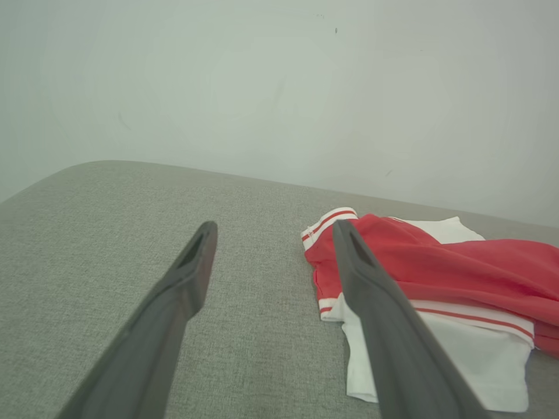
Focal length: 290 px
Input: what is distance of pixel (40,146) to the camera
Tell me briefly.
Output: 607 mm, roughly.
Input: How far does the camera sit from the garment at (481,279)? Tell me briefly.
Output: Approximately 235 mm.
Input: Say the depth of pixel (344,379). Tell me briefly.
Output: Close to 188 mm.
Input: How much distance lies between the garment at (481,279) and pixel (390,36), point to point? Tell me briefly.
Output: 474 mm
Input: distance camera pixel (223,384)
Tell me briefly.
Output: Close to 173 mm.
Input: Could you tell me how far apart pixel (344,379) and pixel (538,398) really are? Tell me briefly.
Output: 153 mm
Input: what is distance between pixel (40,146) and pixel (223,384)
Tell me briefly.
Output: About 714 mm apart.
Input: does the camera sit more than 500 mm from pixel (538,398)
Output: no
